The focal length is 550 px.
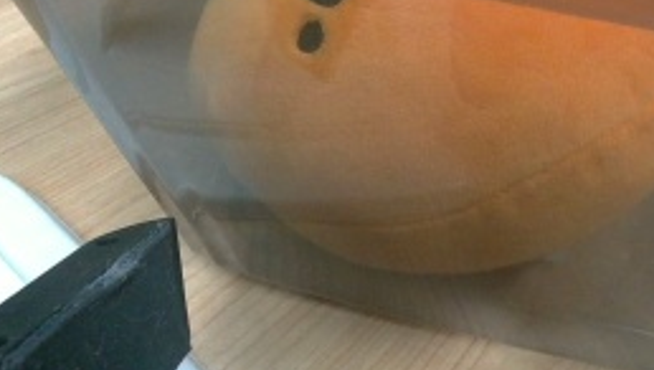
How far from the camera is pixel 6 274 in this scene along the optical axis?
0.18 metres

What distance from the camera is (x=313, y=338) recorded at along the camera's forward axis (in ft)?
0.53

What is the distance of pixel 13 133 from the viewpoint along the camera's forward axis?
0.734 feet

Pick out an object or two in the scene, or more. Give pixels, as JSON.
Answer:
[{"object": "orange plush", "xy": [460, 133]}, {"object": "clear tub", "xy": [627, 287]}]

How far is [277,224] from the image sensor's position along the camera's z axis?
131 mm

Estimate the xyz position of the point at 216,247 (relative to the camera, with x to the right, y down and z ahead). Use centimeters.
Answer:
(-3.1, 1.8, 16.3)

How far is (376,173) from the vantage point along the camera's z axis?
9.9 centimetres

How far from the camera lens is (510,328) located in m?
0.15

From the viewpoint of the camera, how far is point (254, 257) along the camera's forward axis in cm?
15.8

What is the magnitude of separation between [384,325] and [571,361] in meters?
0.06

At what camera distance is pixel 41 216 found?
0.607ft

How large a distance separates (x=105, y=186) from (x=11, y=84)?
0.237 feet

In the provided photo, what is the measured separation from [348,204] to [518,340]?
7.8 cm

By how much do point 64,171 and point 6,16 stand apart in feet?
0.34

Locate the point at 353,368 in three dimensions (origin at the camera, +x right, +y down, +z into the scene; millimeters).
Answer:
(8, 53, 156)
